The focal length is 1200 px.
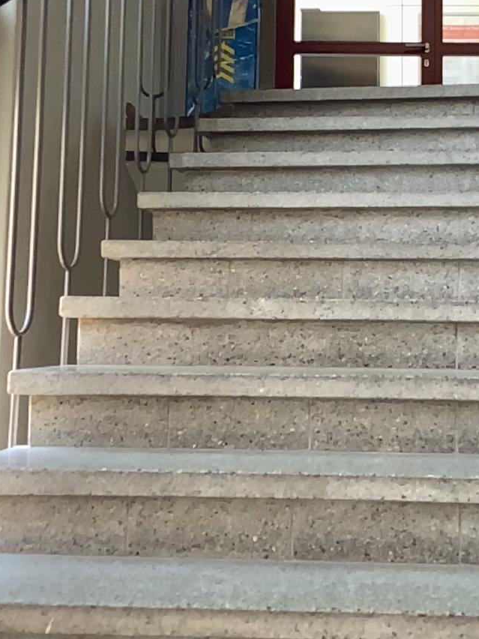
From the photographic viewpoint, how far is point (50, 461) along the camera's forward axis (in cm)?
236

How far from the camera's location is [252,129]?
4.14 meters

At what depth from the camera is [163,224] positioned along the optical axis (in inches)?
132

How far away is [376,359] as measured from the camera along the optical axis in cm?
269

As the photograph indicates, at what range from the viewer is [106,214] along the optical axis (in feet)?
13.7

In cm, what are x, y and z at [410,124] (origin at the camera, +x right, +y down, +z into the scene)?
(59, -68, 408)

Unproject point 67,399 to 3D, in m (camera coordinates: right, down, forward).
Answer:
(-0.37, 0.17, 2.65)

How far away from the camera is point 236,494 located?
87.6 inches

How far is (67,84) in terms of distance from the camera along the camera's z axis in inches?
126

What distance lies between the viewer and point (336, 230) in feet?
10.5

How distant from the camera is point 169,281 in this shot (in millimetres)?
3178

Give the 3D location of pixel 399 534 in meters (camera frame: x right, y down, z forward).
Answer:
(0.29, 0.39, 2.20)
